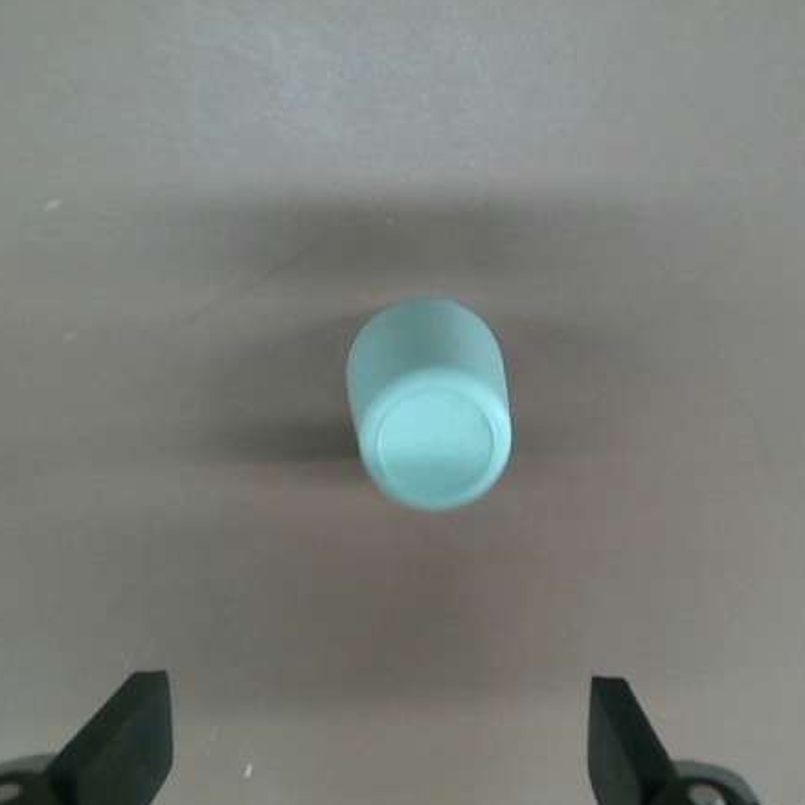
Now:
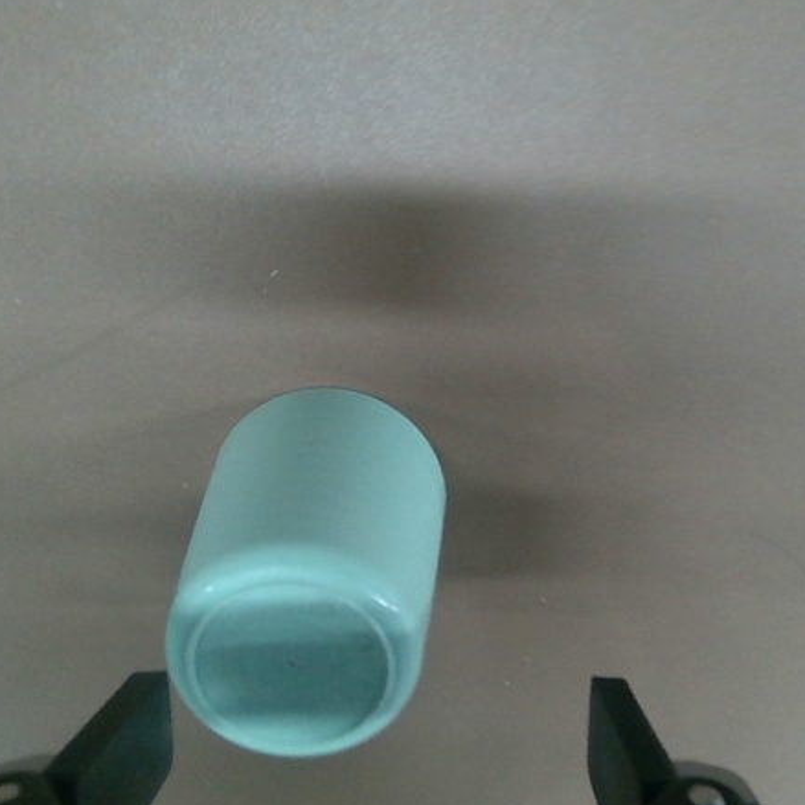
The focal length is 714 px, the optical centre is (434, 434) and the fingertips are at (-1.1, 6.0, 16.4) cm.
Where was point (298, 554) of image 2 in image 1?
[437, 376]
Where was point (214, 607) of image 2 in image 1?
[390, 411]
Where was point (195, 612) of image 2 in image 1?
[380, 416]
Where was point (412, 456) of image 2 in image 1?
[487, 340]
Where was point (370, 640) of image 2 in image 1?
[482, 423]
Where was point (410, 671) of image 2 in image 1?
[505, 447]
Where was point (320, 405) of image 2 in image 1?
[423, 307]
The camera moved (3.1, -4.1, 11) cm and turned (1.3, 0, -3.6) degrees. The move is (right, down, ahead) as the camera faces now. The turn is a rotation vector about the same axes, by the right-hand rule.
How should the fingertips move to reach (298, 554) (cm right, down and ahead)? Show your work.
Match in image 1: (437, 376)
Lens distortion: small
With the camera's turn undone = (437, 376) rotated by (-1.3, 0, 3.6) degrees = (440, 393)
Shift in y = 393 - 554 = -161 px
Pixels from centre = 393 - 434 = -41 px
Depth = (focal length × move down - pixels from centre × move ahead) / shift = (714 × (-4.1) - (-41) × 11) / (-161) = (-2927.4 - (-451)) / (-161) = -2476.4 / (-161) = 15.4 cm
Right of the camera = (x - centre x) × depth / focal length = (298 - 434) × 15.4 / 714 = -2.9 cm
Down from the camera = (y - centre y) × depth / focal length = (554 - 434) × 15.4 / 714 = 2.6 cm
Offset = (right, down, depth) - fingertips = (-2.9, 2.6, 15.4) - (-1.1, 6.0, 16.4) = (-1.8, -3.4, -1.0) cm
Would closing now pinch that exact spot? no
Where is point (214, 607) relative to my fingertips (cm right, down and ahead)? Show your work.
Match in image 1: (390, 411)
Lens distortion: small
With the camera's turn undone = (390, 411) rotated by (-1.3, 0, 3.6) degrees = (391, 424)
Shift in y = 424 - 607 = -183 px
Pixels from centre = 424 - 434 = -10 px
Depth = (focal length × move down - pixels from centre × move ahead) / shift = (714 × (-4.1) - (-10) × 11) / (-183) = (-2927.4 - (-110)) / (-183) = -2817.4 / (-183) = 15.4 cm
Right of the camera = (x - centre x) × depth / focal length = (214 - 434) × 15.4 / 714 = -4.7 cm
Down from the camera = (y - centre y) × depth / focal length = (607 - 434) × 15.4 / 714 = 3.7 cm
Offset = (right, down, depth) - fingertips = (-4.7, 3.7, 15.4) - (-1.1, 6.0, 16.4) = (-3.6, -2.3, -1.0) cm
Would closing now pinch that exact spot? no
